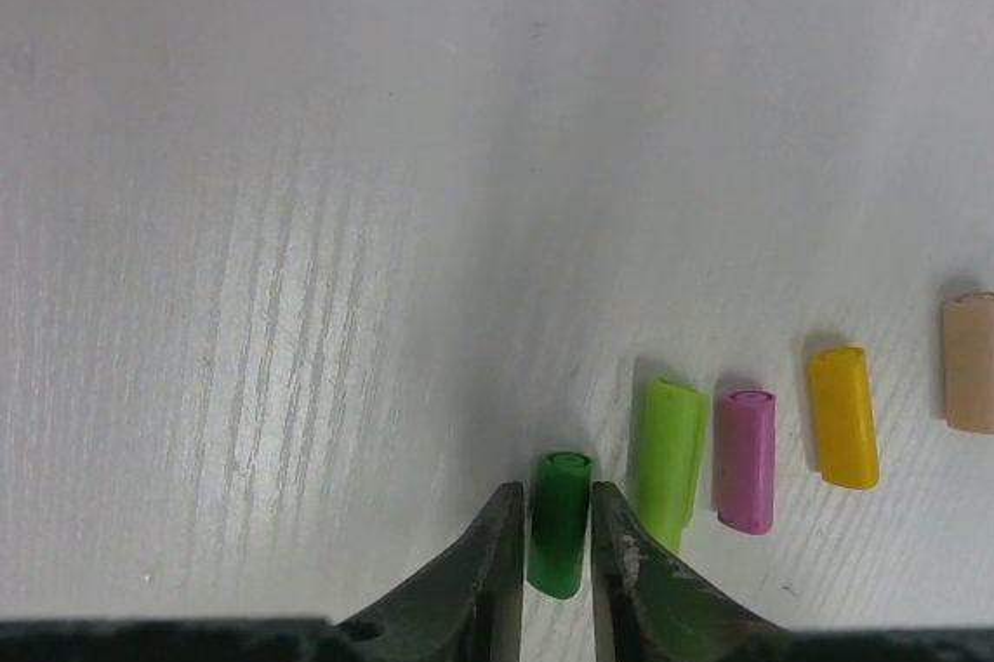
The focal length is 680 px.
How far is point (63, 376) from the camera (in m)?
0.129
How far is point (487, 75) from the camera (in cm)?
12.3
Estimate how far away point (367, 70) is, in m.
0.120
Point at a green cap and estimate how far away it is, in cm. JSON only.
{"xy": [562, 487], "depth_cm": 14.1}
